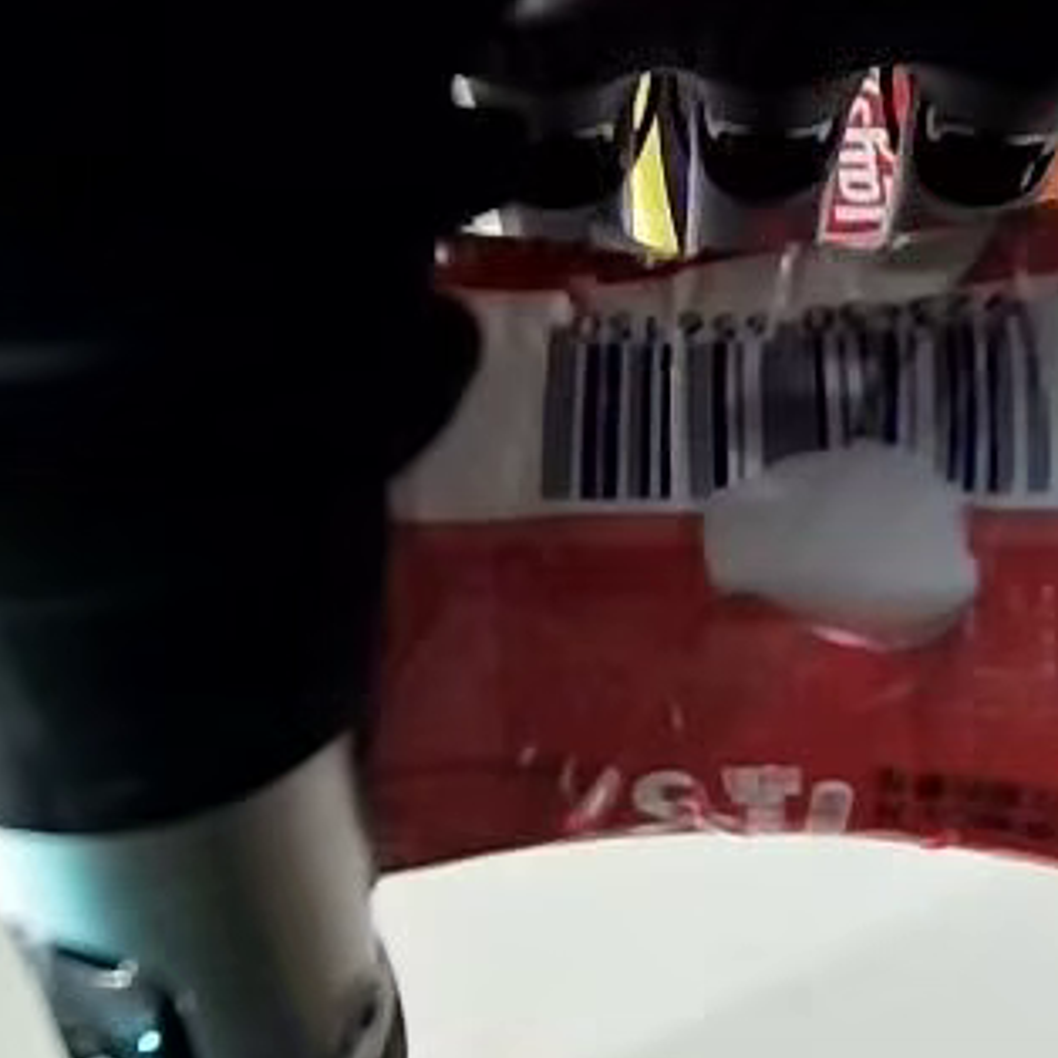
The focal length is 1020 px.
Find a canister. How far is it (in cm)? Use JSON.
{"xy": [833, 571], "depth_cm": 9.1}
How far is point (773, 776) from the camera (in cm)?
9.7
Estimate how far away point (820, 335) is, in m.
0.097
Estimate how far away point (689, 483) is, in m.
0.094
